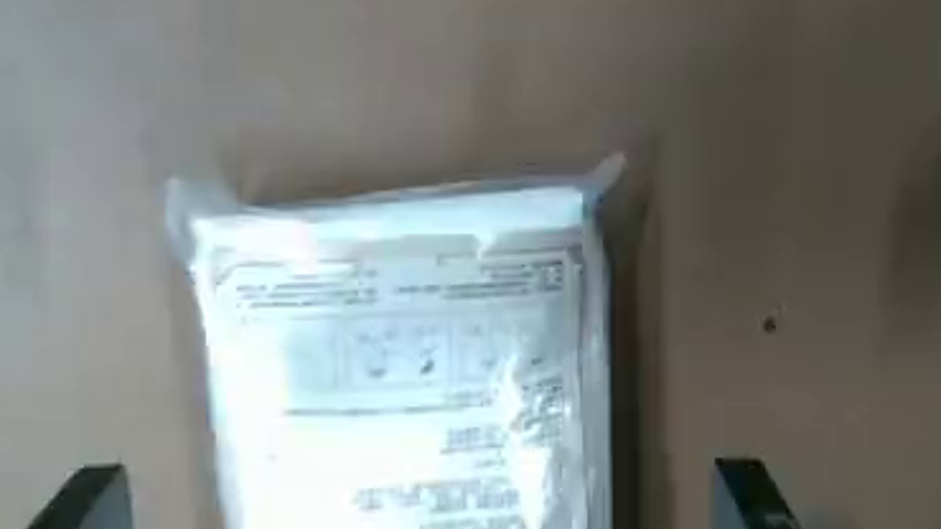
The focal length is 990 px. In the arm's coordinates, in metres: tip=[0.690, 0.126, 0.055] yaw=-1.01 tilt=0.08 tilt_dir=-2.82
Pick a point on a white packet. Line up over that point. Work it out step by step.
White packet: pixel (410, 349)
Going straight down, the gripper lands at: (439, 402)
Gap right in the image ≈ -0.005 m
Gap up in the image ≈ 0.010 m
Image right, in the arm's axes = (cos(yaw), sin(yaw)) = (cos(-1.01), sin(-1.01)) = (0.532, -0.847)
Image up, in the arm's axes = (-sin(yaw), cos(yaw)) = (0.847, 0.532)
Move = gap right × image right + gap up × image up = -0.005 × (0.532, -0.847) + 0.010 × (0.847, 0.532) = (0.006, 0.010) m
Goal = tip + move = (0.690, 0.126) + (0.006, 0.010) = (0.696, 0.136) m
Distance to move = √(0.006² + 0.010²) = 0.012 m
Lined up to begin with (within 0.02 m)? 0.012 < 0.02, so yes
